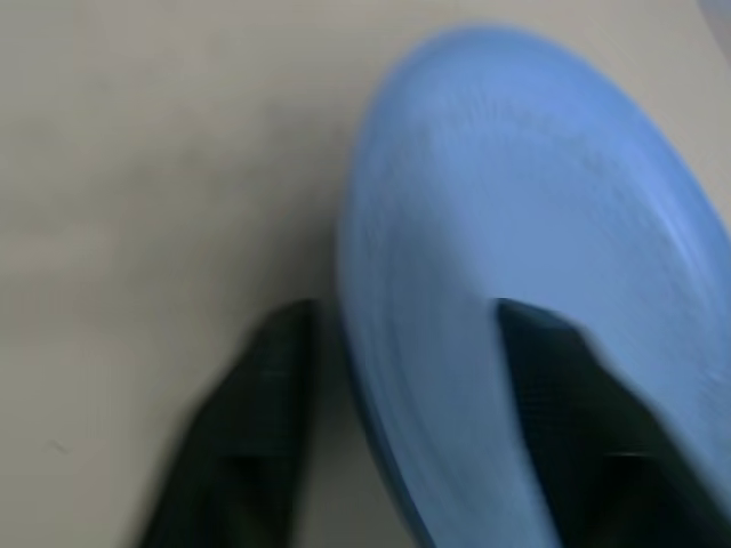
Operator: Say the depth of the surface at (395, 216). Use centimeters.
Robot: 12.4 cm
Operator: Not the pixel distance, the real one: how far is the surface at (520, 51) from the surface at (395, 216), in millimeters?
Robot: 94 mm
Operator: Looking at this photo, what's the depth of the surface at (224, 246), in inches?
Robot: 4.1 in
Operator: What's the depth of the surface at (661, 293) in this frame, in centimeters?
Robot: 18.3 cm
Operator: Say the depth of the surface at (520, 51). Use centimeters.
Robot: 16.7 cm
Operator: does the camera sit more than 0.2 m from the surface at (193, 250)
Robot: No
